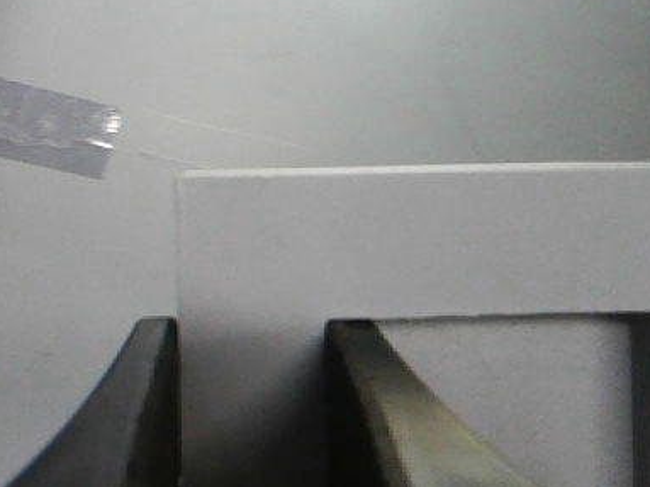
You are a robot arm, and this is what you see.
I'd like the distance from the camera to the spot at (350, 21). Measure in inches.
Roughly 56.1 in.
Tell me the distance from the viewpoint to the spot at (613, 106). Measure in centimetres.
The camera is 147.4 cm from the spot at (613, 106).
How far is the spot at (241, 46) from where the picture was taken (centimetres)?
I'd say 133.2 cm.
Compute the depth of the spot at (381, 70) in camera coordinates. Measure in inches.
That's 55.0 in.
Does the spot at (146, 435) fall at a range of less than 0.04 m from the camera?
No
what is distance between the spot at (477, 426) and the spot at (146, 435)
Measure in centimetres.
Best guess: 5.8 cm.
